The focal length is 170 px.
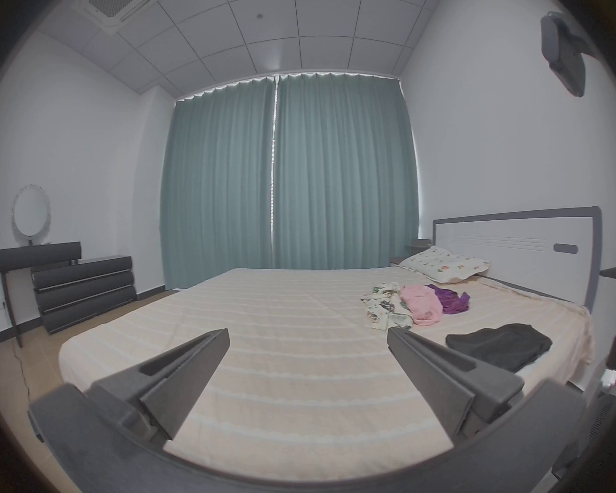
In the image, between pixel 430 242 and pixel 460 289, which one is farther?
pixel 430 242

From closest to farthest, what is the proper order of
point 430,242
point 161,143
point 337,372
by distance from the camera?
point 337,372 → point 430,242 → point 161,143

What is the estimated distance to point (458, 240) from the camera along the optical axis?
116.1cm

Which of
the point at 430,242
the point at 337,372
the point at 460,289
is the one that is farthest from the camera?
the point at 430,242

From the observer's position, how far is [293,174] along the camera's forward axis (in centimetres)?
183.5

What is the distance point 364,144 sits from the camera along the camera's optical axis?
1776 millimetres

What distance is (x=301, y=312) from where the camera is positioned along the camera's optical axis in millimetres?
681

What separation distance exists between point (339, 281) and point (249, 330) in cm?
74.7

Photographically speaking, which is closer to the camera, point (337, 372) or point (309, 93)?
point (337, 372)

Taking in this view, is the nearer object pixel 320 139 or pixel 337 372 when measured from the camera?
pixel 337 372

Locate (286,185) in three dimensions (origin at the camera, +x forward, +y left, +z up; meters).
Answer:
(1.846, 0.237, 0.678)

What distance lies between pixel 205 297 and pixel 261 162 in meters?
1.608

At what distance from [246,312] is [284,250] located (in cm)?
126.4

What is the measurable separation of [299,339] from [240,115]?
248.9 centimetres

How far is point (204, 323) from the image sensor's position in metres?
0.541

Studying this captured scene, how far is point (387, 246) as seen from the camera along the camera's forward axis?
1878 mm

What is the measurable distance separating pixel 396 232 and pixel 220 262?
211.0 cm

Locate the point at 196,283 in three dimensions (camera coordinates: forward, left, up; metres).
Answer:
(1.979, 1.439, -0.483)

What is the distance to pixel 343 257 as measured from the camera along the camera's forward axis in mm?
1890

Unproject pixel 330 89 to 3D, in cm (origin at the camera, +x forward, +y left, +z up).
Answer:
(173.3, -29.4, 199.6)

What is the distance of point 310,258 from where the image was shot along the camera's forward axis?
190.1 cm

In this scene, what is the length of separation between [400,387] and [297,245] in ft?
5.500

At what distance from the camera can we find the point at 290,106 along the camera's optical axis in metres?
1.768
